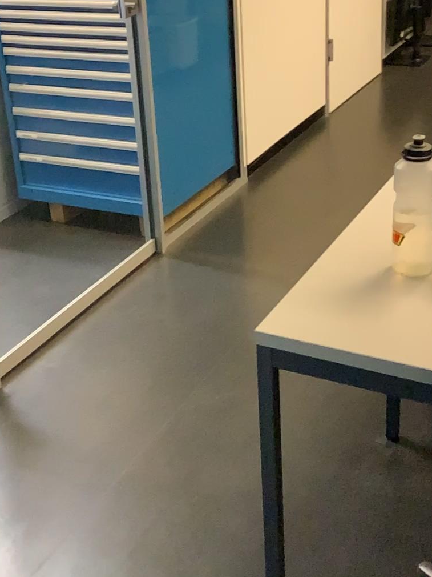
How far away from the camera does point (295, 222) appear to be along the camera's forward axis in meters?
3.74

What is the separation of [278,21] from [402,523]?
2758 millimetres

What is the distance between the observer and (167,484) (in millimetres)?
2321

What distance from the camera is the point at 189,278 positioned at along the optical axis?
3342 millimetres

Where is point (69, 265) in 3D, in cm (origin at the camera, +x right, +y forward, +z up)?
(-57, 348, 9)

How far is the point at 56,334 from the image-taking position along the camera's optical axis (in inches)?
119

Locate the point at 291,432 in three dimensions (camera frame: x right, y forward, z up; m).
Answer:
(0.20, 2.43, -0.38)

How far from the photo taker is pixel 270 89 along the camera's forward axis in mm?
4270

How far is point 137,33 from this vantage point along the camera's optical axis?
3173mm

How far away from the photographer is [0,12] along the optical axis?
355 centimetres

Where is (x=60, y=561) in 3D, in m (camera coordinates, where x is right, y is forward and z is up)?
(-0.35, 2.09, -0.61)

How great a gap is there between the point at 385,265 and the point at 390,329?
229 mm

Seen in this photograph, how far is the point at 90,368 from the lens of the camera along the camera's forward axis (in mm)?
2831

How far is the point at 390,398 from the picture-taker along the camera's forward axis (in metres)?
2.29
